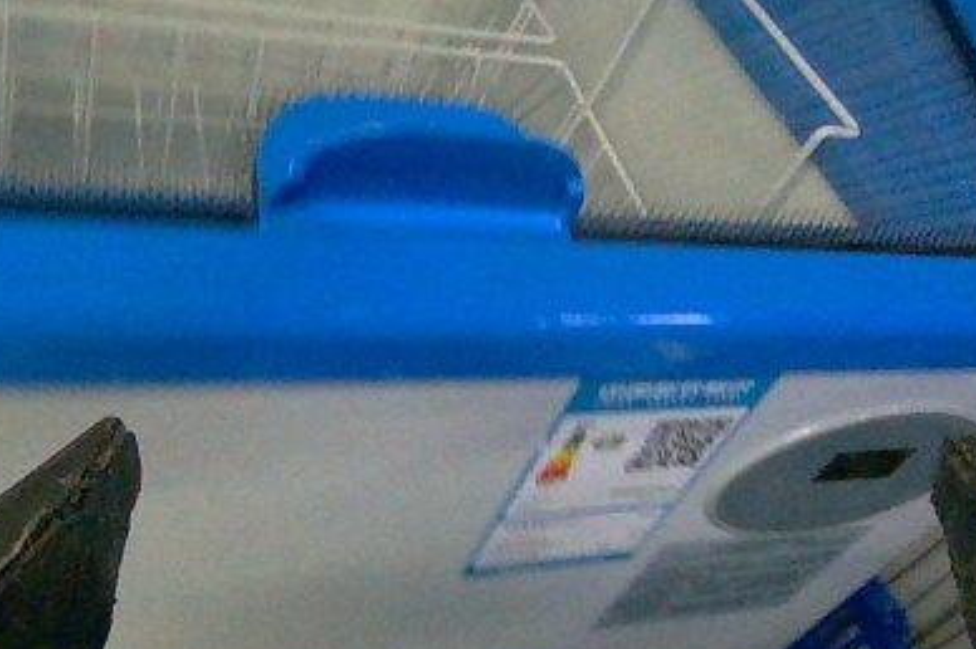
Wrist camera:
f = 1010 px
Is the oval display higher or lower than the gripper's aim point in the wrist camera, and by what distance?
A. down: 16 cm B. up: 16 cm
A
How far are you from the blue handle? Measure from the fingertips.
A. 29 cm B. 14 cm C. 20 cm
B
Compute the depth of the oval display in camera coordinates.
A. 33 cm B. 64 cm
A
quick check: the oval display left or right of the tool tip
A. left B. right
B
